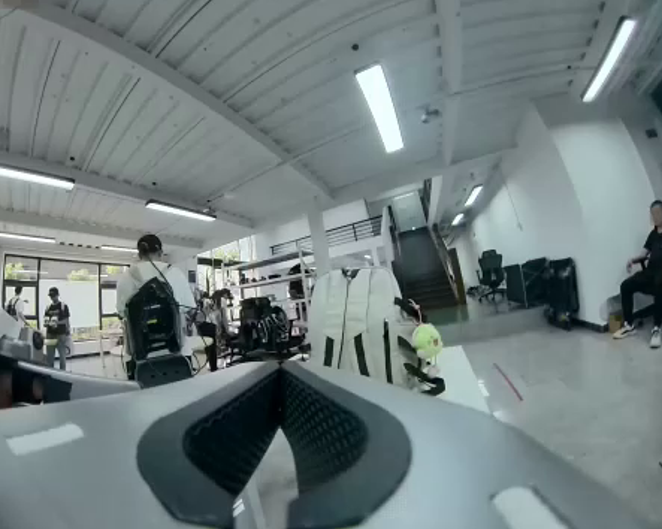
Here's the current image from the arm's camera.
Operator: what is distance of point column 224, row 100 to the camera
Reply in plain English.
Robot: The distance between the camera and point column 224, row 100 comes out to 1.59m.
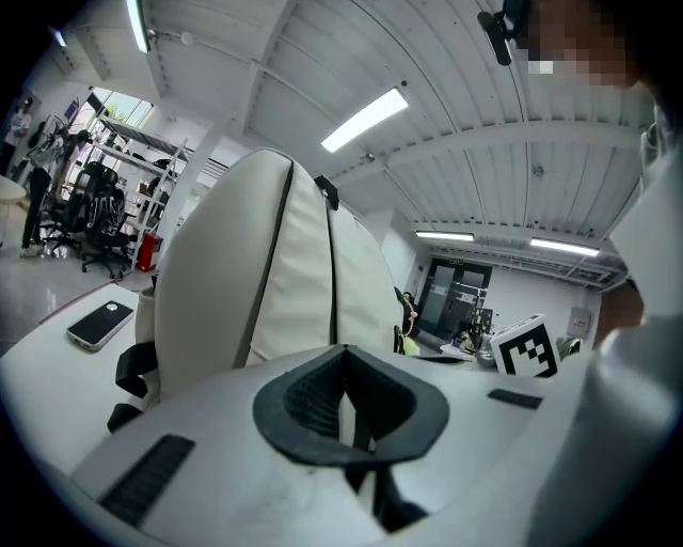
Operator: what is distance of point column 457, row 267 to the camera
Reply in plain English.
Robot: The distance between the camera and point column 457, row 267 comes out to 4.23m.
